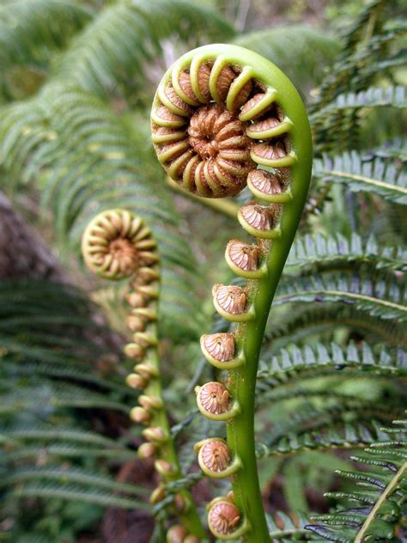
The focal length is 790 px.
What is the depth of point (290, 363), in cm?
44.5
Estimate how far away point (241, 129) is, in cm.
33.9
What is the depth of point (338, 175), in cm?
48.7
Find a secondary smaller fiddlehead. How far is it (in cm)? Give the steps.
Pixel: (142, 269)
Opposite edges: (113, 210), (183, 539)
Apparent size = sqrt((183 - 113)^2 + (539 - 210)^2) = 336 px
True size: about 21.0 cm
Distance = focal length * true size / apparent size = 790 * 21.0 / 336 = 49.4 cm
